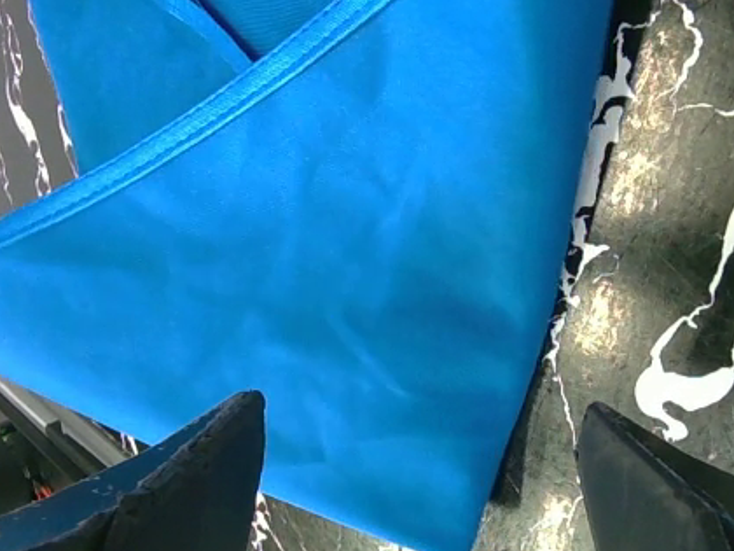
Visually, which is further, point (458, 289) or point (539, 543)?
point (539, 543)

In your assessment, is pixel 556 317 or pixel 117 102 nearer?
pixel 556 317

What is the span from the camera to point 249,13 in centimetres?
22.3

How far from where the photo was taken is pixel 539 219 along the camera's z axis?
0.160 metres

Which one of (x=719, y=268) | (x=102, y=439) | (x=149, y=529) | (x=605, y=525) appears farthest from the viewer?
(x=102, y=439)

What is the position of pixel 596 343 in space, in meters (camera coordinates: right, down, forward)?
(0.059, 0.017, 0.169)

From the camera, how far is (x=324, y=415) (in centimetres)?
20.9

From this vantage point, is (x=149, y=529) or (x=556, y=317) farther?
(x=556, y=317)

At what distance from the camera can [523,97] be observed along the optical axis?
0.149 meters

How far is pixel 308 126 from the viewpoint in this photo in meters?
0.190

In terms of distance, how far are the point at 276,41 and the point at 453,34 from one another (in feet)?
0.252

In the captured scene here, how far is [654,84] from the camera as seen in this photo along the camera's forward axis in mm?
144

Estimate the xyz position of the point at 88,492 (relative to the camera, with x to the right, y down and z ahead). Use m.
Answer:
(-0.038, 0.030, 0.095)

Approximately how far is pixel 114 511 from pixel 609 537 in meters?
0.083

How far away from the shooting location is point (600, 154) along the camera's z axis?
0.157 metres

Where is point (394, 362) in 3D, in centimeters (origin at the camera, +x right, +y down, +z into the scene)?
(0.8, 2.5, 19.2)

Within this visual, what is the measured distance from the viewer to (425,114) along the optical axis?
0.545 feet

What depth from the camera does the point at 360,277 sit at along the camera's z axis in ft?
0.627

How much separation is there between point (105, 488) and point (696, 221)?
0.125 m

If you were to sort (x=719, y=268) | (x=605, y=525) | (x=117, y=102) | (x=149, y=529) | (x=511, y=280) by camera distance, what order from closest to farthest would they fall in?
1. (x=149, y=529)
2. (x=605, y=525)
3. (x=719, y=268)
4. (x=511, y=280)
5. (x=117, y=102)

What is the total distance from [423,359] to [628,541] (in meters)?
0.088

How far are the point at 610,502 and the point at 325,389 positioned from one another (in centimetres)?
10.6
